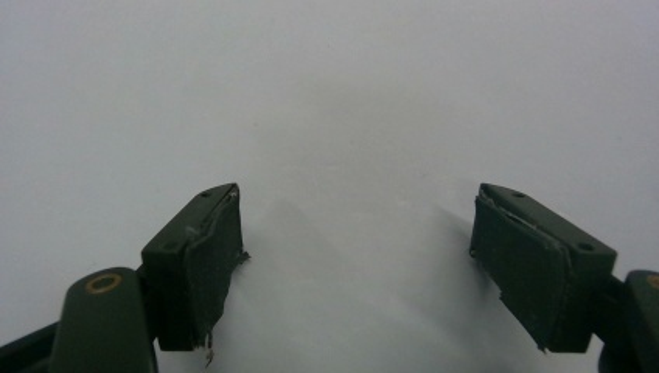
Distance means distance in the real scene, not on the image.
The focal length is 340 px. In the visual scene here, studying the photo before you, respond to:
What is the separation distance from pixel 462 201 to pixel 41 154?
0.154 meters

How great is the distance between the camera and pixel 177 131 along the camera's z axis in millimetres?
130

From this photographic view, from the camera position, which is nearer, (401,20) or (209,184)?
(209,184)

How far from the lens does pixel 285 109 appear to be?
0.439ft

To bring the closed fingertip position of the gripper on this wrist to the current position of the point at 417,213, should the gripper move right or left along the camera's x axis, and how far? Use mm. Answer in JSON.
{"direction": "right", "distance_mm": 21}

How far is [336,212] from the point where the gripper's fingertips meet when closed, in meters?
0.007

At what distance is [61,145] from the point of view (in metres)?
0.127

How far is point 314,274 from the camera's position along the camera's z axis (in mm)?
104

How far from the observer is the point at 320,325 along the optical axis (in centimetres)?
9.7

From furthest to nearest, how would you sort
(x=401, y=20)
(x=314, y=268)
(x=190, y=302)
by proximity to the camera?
(x=401, y=20), (x=314, y=268), (x=190, y=302)

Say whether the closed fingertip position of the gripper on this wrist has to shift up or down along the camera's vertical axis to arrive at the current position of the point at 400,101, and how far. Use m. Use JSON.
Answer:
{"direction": "up", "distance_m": 0.040}

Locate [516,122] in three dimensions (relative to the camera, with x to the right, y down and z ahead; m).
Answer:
(0.073, -0.025, 0.131)

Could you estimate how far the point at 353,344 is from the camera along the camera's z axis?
0.310ft

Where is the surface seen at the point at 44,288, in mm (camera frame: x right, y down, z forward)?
(-87, 31, 103)

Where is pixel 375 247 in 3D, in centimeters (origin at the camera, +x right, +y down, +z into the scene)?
(1.5, 2.0, 10.7)

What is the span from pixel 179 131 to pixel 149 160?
0.016 meters

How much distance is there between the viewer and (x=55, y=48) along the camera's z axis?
0.153m

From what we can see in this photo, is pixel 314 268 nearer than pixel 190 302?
No

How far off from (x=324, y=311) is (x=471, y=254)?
48 mm

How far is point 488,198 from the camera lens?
0.085m

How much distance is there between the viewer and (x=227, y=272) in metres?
0.081

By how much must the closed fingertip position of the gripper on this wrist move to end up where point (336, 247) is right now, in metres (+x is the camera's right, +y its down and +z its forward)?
(-0.006, 0.013, -0.005)

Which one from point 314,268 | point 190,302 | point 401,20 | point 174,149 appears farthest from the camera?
point 401,20

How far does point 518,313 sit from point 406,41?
0.123 m

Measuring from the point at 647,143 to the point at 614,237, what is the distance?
0.046 metres

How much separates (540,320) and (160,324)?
0.244 ft

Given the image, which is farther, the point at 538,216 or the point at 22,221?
the point at 22,221
